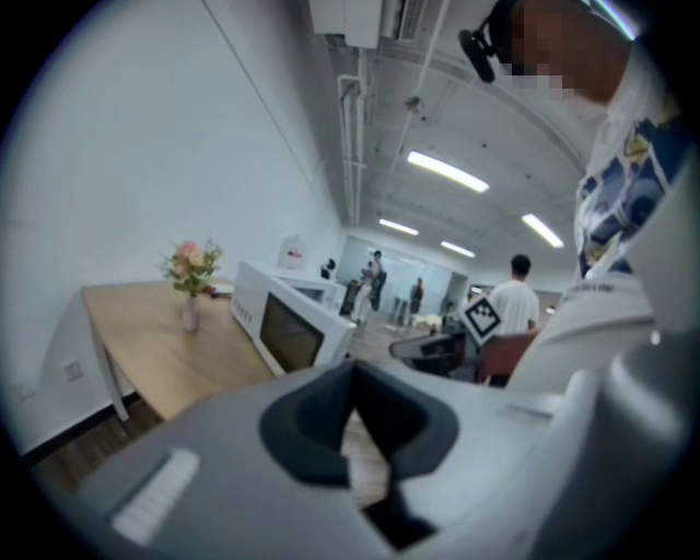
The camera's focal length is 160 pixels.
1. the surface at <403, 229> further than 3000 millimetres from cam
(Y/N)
Y
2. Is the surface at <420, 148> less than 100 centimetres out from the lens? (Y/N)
N
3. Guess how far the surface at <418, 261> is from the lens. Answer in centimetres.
524.9 centimetres
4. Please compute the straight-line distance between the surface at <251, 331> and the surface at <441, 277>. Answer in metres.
5.778 metres
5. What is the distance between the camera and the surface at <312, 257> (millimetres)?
3255 millimetres
